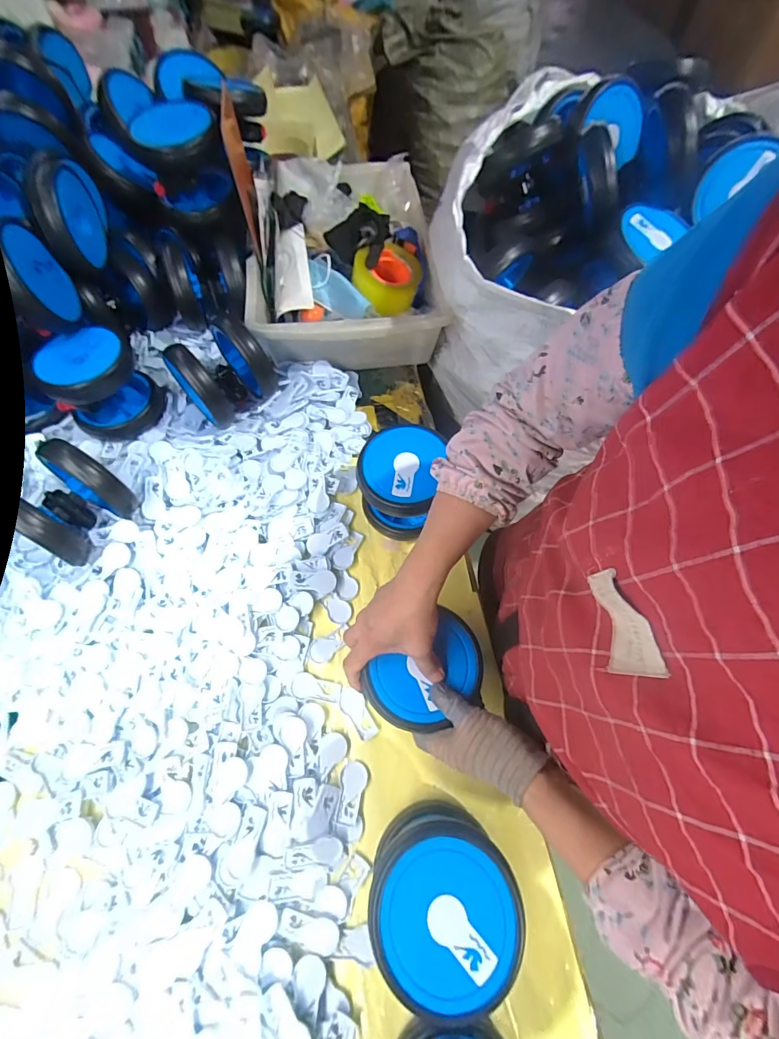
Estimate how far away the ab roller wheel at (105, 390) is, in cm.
63.1
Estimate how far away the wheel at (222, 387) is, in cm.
65.9
